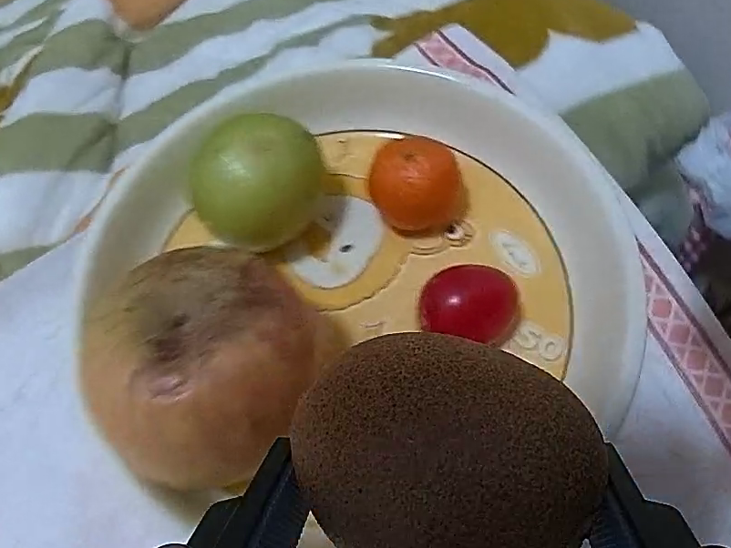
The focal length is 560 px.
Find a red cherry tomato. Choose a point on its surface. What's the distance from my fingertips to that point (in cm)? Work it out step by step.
Where the fingertips would meet: pixel (445, 454), depth ≈ 13.1 cm
Red cherry tomato: pixel (468, 299), depth ≈ 18.0 cm
Ahead = object depth - fingertip depth = 18.0 - 13.1 = 4.9 cm
Right of the fingertips ≈ 0.7 cm
Down from the fingertips ≈ -3.8 cm
Straight-line distance = √(ahead² + right² + down²) = √(4.9² + 0.7² + (-3.8)²) = 6.2 cm
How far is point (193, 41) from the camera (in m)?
0.554
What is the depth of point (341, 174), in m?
0.229
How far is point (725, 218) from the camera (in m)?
0.610
